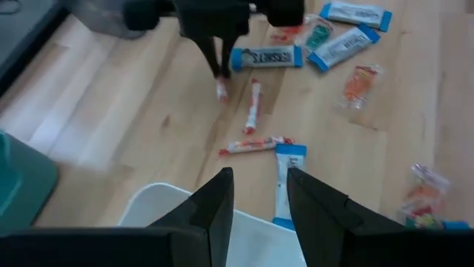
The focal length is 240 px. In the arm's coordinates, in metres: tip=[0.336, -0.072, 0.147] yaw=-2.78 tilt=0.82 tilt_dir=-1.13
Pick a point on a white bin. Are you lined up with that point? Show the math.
White bin: pixel (161, 203)
Where the gripper would land if it went straight down: (262, 221)
Error right in the image ≈ -0.085 m
Error up in the image ≈ 0.009 m
Image right, in the arm's axes = (cos(yaw), sin(yaw)) = (cos(-2.78), sin(-2.78)) = (-0.935, -0.354)
Image up, in the arm's axes = (-sin(yaw), cos(yaw)) = (0.354, -0.935)
Move = error right × image right + error up × image up = -0.085 × (-0.935, -0.354) + 0.009 × (0.354, -0.935) = (0.083, 0.022) m
Target = tip + move = (0.336, -0.072) + (0.083, 0.022) = (0.419, -0.050) m
Length of the move = √(0.083² + 0.022²) = 0.086 m
Lined up (within 0.02 m)? 0.086 ≥ 0.02, so no
